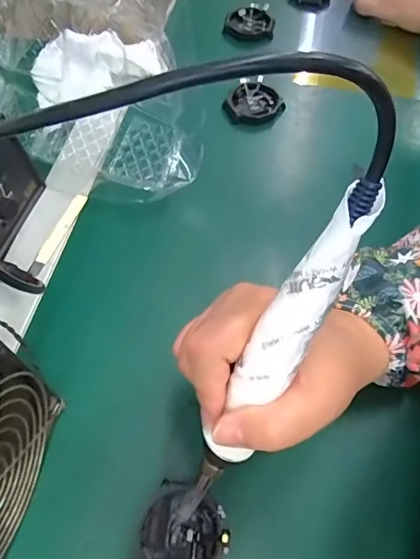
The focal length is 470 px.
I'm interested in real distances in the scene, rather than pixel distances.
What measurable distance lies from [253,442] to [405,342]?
4.55 inches

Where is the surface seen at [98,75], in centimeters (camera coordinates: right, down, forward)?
(-11.1, -20.3, 45.3)

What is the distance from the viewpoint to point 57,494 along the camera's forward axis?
12.24 inches

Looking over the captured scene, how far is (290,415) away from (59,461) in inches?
7.65

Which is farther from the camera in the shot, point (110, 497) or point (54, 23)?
point (54, 23)

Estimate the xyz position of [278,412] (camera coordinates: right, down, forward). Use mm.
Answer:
(29, 57, 202)

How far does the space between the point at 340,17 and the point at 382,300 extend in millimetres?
413

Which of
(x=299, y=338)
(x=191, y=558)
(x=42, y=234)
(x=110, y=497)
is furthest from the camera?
(x=42, y=234)

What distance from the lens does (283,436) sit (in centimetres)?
19.9

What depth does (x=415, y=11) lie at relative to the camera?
1.574 feet

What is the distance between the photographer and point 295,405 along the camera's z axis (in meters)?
0.205

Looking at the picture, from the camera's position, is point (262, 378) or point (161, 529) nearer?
point (262, 378)

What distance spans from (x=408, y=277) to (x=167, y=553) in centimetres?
21.4

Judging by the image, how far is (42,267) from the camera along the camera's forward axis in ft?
1.177

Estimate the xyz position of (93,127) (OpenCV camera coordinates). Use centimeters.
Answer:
(-10.2, -13.4, 40.4)

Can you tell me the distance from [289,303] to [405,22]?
0.464m

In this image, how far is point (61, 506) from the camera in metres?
0.306

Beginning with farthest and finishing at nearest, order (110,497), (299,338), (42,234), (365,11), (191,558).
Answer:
(365,11), (42,234), (110,497), (191,558), (299,338)

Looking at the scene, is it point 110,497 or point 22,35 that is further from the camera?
point 22,35

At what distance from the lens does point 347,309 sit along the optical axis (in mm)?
274

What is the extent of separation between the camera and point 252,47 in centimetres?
51.1

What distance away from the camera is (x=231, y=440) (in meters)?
0.203

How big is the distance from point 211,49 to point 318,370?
428mm
